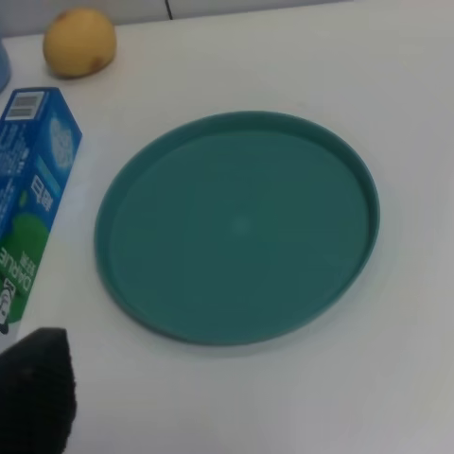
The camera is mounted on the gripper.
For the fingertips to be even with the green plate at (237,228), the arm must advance 0.330 meters.
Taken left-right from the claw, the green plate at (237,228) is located 0.035 meters left.
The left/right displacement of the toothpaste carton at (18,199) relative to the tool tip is 0.199 meters left.
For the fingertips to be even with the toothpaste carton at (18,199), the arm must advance 0.314 meters.
